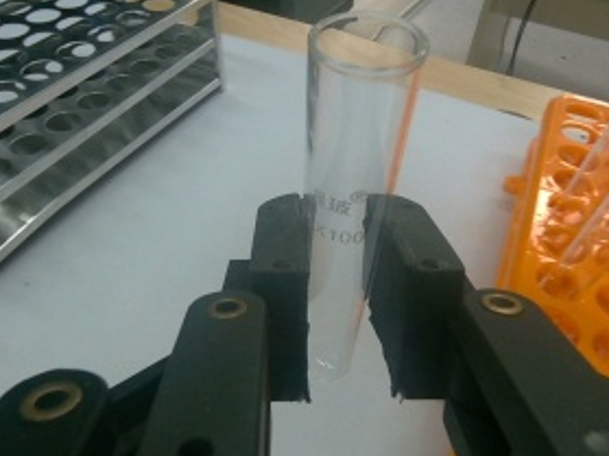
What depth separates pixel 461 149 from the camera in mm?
324

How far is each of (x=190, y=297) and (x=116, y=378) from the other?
5.0 cm

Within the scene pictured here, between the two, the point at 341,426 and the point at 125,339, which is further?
the point at 125,339

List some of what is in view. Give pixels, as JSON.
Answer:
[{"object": "clear glass test tube", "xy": [354, 186]}]

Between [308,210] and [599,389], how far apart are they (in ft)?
0.165

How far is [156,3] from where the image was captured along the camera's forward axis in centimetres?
29.6

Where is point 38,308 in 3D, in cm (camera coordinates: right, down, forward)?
(-12.8, 3.9, 22.5)

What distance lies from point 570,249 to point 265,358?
6.75 inches

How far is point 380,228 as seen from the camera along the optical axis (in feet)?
0.279

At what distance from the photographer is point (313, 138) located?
0.248 ft

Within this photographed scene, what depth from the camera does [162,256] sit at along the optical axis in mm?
250

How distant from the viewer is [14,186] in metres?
0.226

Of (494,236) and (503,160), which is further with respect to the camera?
(503,160)

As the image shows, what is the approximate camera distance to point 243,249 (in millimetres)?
254

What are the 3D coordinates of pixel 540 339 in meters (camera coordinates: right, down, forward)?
(0.032, 0.015, 0.065)

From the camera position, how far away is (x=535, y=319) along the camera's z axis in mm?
69

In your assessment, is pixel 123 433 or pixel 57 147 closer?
pixel 123 433

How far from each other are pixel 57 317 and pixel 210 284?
0.238 feet
